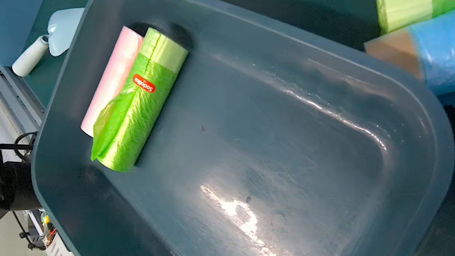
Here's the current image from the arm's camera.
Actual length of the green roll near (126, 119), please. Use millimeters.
142 millimeters or so.

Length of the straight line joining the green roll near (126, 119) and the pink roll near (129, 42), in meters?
Estimated: 0.086 meters.

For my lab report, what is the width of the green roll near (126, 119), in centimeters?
Approximately 4.4 centimeters.

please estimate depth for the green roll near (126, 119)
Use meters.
That's 0.284 meters.

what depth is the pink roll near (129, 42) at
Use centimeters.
Close to 30.1 centimeters.

